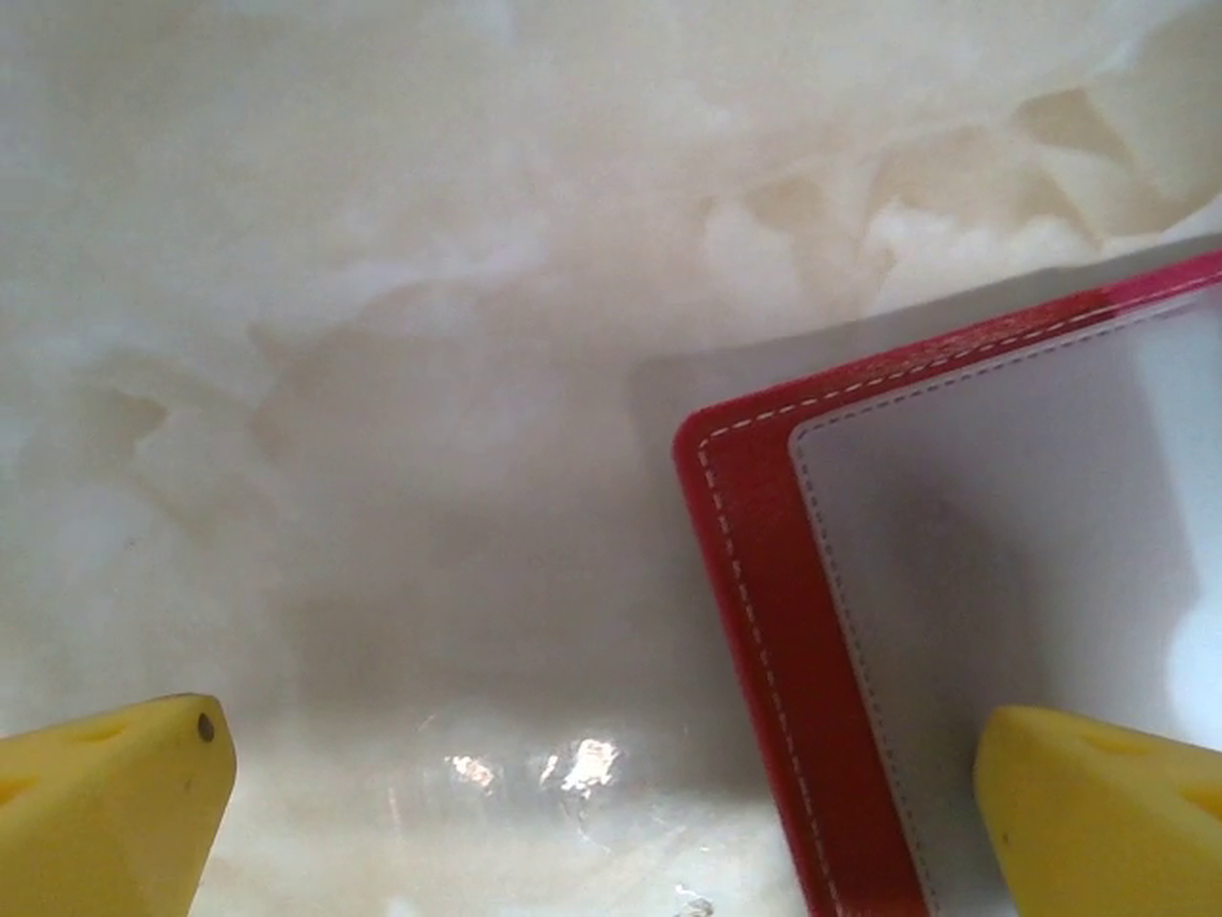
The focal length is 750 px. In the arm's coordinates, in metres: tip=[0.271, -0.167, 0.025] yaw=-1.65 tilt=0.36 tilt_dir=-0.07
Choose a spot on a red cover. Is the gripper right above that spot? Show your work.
Red cover: pixel (732, 449)
Where the gripper would land: (605, 694)
Gap right in the image ≈ 0.015 m
Gap up in the image ≈ 0.035 m
Image right, in the arm's axes = (cos(yaw), sin(yaw)) = (cos(-1.65), sin(-1.65)) = (-0.079, -0.997)
Image up, in the arm's axes = (-sin(yaw), cos(yaw)) = (0.997, -0.079)
Move = gap right × image right + gap up × image up = 0.015 × (-0.079, -0.997) + 0.035 × (0.997, -0.079) = (0.034, -0.018) m
Goal = tip + move = (0.271, -0.167) + (0.034, -0.018) = (0.305, -0.185) m
Length of the move = √(0.034² + (-0.018)²) = 0.038 m
Lined up (within 0.02 m)? 0.038 ≥ 0.02, so no
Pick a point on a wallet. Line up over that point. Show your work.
Wallet: pixel (951, 526)
Where the gripper would land: (605, 694)
Gap right in the image ≈ 0.044 m
Gap up in the image ≈ 0.026 m
Image right, in the arm's axes = (cos(yaw), sin(yaw)) = (cos(-1.65), sin(-1.65)) = (-0.079, -0.997)
Image up, in the arm's axes = (-sin(yaw), cos(yaw)) = (0.997, -0.079)
Move = gap right × image right + gap up × image up = 0.044 × (-0.079, -0.997) + 0.026 × (0.997, -0.079) = (0.022, -0.046) m
Goal = tip + move = (0.271, -0.167) + (0.022, -0.046) = (0.293, -0.213) m
Length of the move = √(0.022² + (-0.046)²) = 0.051 m
Lined up already (within 0.02 m)? 0.051 ≥ 0.02, so no
